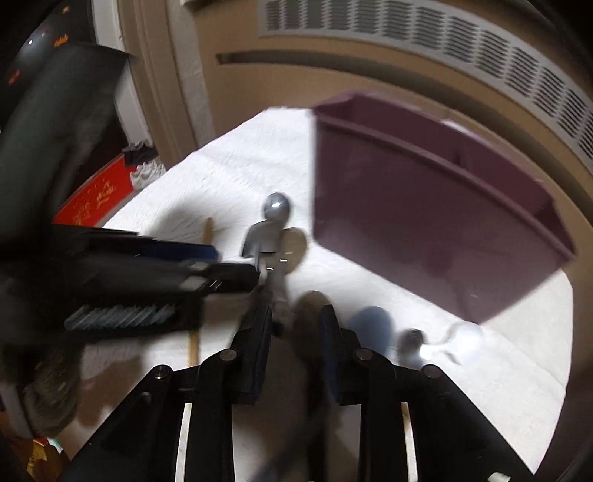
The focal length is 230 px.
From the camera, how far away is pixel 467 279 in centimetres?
10.9

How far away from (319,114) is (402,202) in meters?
0.062

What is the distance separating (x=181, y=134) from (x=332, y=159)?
18.89 inches

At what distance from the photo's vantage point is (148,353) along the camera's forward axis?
132 millimetres

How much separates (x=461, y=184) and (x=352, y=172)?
0.188 ft

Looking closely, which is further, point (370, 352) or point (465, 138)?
point (465, 138)

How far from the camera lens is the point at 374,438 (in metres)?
0.041

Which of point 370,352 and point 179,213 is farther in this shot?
point 179,213

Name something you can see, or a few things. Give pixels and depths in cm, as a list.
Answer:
- dark brownish spoon bowl (311, 307): 15.1 cm
- spatula (265, 237): 17.0 cm

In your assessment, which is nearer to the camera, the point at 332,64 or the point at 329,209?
the point at 329,209

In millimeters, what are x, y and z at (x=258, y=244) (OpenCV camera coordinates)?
(-27, -5, 167)

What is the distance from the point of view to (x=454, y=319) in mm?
140

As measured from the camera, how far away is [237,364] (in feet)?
0.241

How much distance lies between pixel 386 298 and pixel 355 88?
264mm

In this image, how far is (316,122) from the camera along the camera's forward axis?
0.104 meters

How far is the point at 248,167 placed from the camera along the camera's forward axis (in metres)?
0.243

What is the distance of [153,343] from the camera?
0.137 m

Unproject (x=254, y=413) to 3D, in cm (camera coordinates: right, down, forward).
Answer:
(-2.6, 10.0, 11.3)
